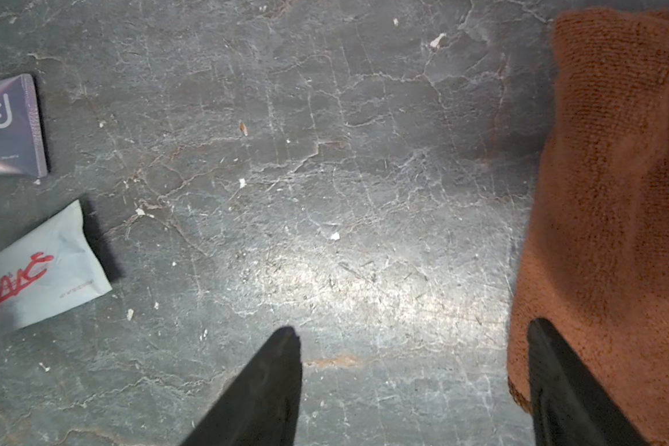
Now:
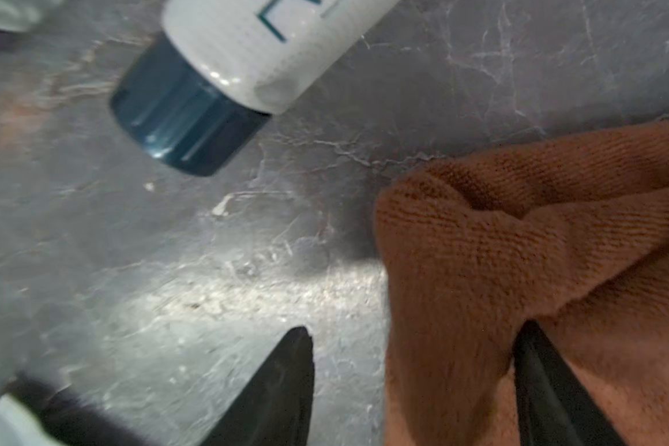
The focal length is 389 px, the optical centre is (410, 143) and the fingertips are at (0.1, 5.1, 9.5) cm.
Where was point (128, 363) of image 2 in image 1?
[355, 145]
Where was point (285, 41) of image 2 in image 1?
out of view
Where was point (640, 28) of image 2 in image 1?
out of view
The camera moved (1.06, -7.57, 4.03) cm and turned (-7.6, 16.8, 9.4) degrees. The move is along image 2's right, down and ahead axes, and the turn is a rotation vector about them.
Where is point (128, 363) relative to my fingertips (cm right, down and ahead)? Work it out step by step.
Same point in image 1: (355, 145)
Lens distortion: small
Without the rotation = (355, 145) rotated by (7.6, -16.8, -9.4) degrees = (226, 111)
Shift in y = 111 − 363 = -252 px
Pixels from centre = 111 − 143 = -32 px
Depth = (focal length × move down − pixels from centre × move ahead) / shift = (389 × (-7.57) − (-32) × 4.03) / (-252) = (-2944.73 − (-128.96)) / (-252) = -2815.77 / (-252) = 11.2 cm
Right of the camera ≈ -8.2 cm
Down from the camera ≈ 5.9 cm
Offset = (right, down, depth) − fingertips = (-8.2, 5.9, 11.2) − (0.1, 5.1, 9.5) = (-8.3, 0.8, 1.7) cm
Between the fingers? no
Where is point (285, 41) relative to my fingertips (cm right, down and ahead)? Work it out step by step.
Same point in image 1: out of view, so can't triangulate
Depth by eye ≈ 7.6 cm
Right of the camera = (x − centre x) × depth / focal length = (285 − 410) × 7.6 / 389 = -2.4 cm
Down from the camera = (y − centre y) × depth / focal length = (41 − 143) × 7.6 / 389 = -2.0 cm
Offset = (right, down, depth) − fingertips = (-2.4, -2.0, 7.6) − (0.1, 5.1, 9.5) = (-2.5, -7.1, -1.9) cm
Between the fingers? no
